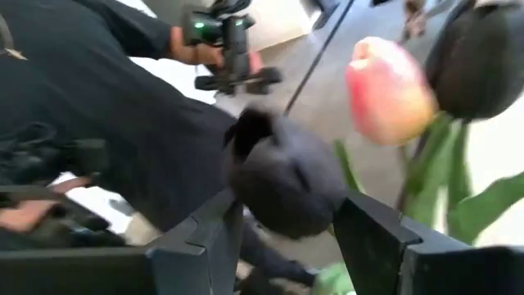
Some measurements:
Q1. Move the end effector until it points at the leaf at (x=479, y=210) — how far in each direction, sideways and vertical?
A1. Right: 113mm, then down: 33mm.

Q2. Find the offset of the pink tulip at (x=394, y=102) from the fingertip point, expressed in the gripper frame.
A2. Right: 47mm, then up: 33mm, then forward: 23mm.

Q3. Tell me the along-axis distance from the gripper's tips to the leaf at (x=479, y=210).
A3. 36mm.

